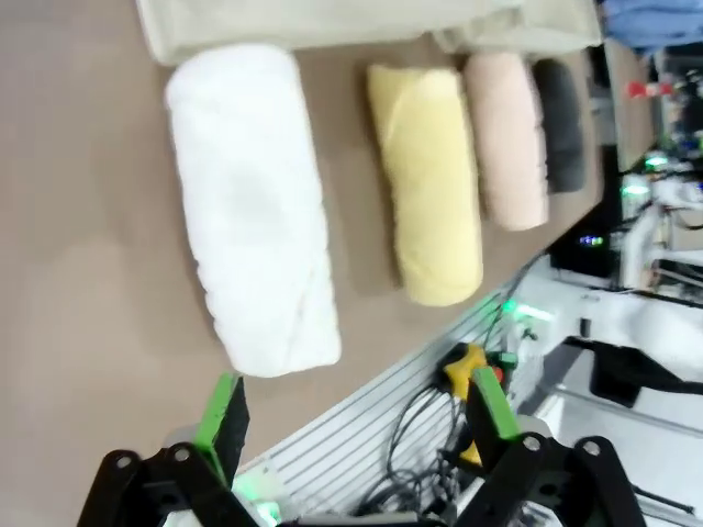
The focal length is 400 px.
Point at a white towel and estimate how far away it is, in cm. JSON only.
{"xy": [240, 125], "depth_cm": 20.2}
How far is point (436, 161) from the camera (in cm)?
31.5
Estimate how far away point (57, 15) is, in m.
0.170
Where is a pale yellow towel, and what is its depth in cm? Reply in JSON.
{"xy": [423, 132], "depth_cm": 30.6}
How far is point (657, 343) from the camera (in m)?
0.575
